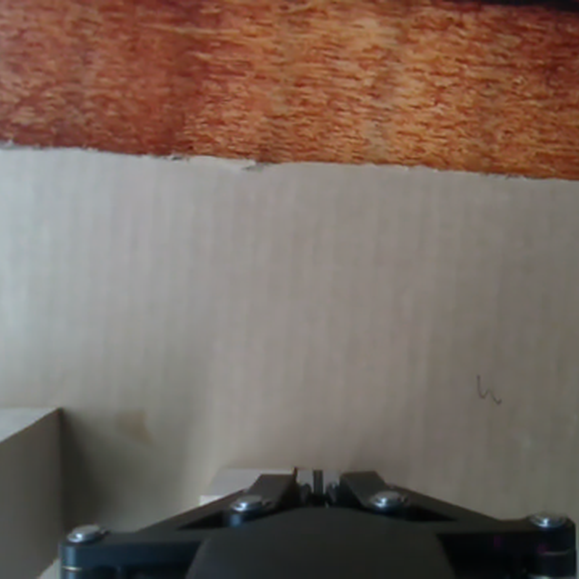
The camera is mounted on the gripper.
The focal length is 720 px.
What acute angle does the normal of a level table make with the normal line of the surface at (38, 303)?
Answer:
About 1°.
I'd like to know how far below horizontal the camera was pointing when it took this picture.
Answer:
About 82°.
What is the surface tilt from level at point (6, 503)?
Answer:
About 89°.
